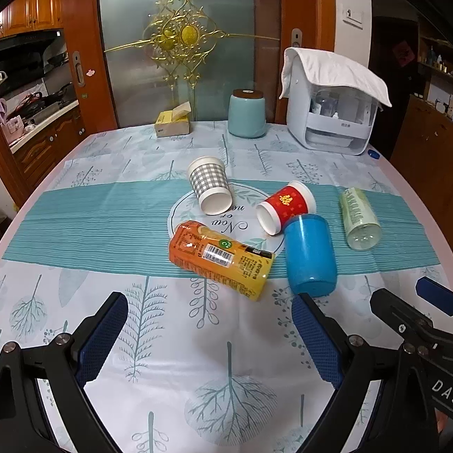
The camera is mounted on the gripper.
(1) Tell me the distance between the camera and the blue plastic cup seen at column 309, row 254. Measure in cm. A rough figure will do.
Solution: 24
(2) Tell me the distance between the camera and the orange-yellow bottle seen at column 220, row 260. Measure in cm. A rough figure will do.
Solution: 24
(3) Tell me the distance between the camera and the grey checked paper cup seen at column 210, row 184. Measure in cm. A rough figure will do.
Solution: 33
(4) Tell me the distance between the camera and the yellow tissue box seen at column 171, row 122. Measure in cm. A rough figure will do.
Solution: 56
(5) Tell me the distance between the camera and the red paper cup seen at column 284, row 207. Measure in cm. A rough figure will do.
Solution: 29
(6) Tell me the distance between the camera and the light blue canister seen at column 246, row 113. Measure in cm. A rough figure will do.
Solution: 51
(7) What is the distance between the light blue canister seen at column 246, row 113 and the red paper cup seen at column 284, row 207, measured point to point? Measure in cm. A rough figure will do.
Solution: 36
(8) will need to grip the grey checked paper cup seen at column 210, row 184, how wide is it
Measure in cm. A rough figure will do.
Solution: 6
